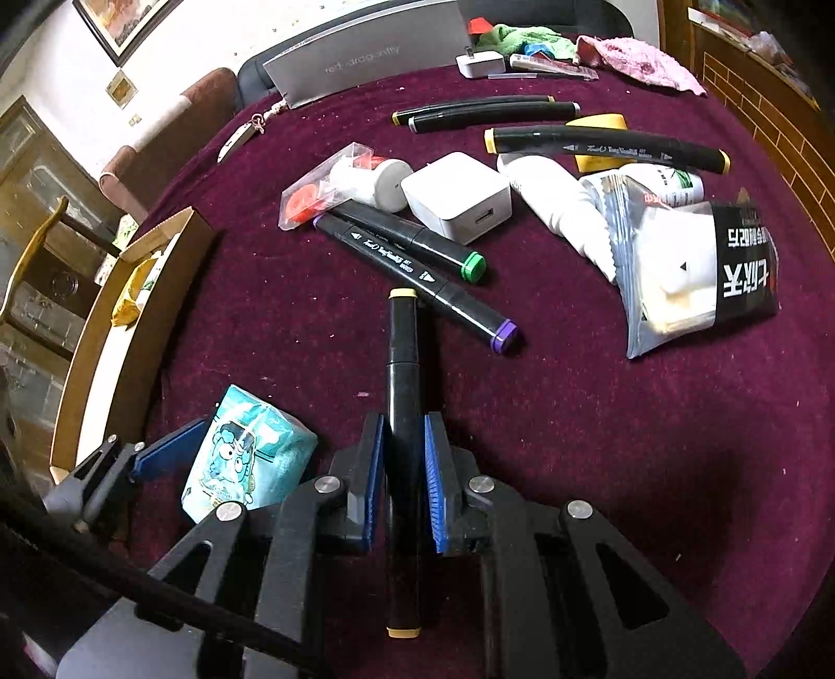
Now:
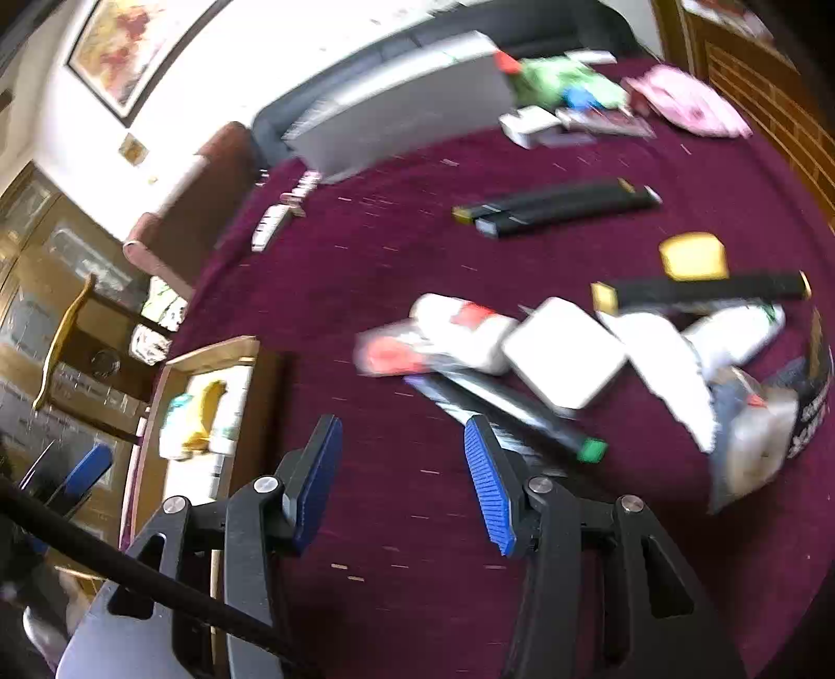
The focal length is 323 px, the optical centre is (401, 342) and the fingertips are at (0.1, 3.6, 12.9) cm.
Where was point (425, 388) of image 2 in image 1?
[326, 224]
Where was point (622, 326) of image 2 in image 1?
[514, 168]
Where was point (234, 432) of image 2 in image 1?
[151, 283]
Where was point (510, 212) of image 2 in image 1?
[436, 111]
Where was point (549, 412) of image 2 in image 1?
[437, 237]
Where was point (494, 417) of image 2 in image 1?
[382, 239]
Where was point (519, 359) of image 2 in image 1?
[411, 190]
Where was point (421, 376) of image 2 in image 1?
[324, 215]
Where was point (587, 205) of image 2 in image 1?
[508, 106]
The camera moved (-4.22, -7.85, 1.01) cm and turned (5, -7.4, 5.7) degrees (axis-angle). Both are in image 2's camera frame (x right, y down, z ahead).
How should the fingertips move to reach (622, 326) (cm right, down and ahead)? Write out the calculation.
In image 1: (514, 168)
Lens distortion: too large to triangulate
Estimated depth ≈ 13.6 cm
Right of the camera ≈ 11.3 cm
Down from the camera ≈ -0.9 cm
Offset = (right, down, depth) − fingertips = (11.3, -0.9, 13.6) − (0.1, 3.6, 12.9) = (11.2, -4.5, 0.7) cm
Would the fingertips close on that exact spot? no
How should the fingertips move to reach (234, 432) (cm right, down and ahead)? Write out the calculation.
In image 1: (151, 283)
Lens distortion: too large to triangulate
Estimated depth ≈ 21.7 cm
Right of the camera ≈ -12.9 cm
Down from the camera ≈ 6.9 cm
Offset = (right, down, depth) − fingertips = (-12.9, 6.9, 21.7) − (0.1, 3.6, 12.9) = (-13.0, 3.3, 8.8) cm
Would the fingertips close on that exact spot? no
